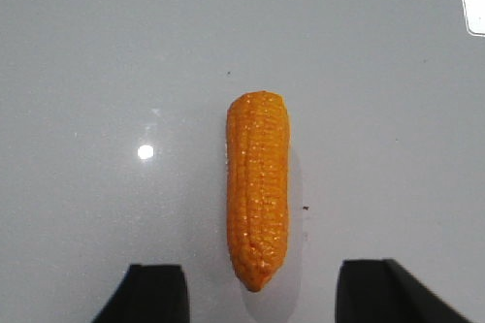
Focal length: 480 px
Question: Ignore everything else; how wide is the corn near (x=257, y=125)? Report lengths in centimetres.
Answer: 3.6 centimetres

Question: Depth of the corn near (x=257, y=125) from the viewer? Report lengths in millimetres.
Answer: 310 millimetres

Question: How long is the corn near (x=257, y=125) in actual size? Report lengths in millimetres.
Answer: 132 millimetres

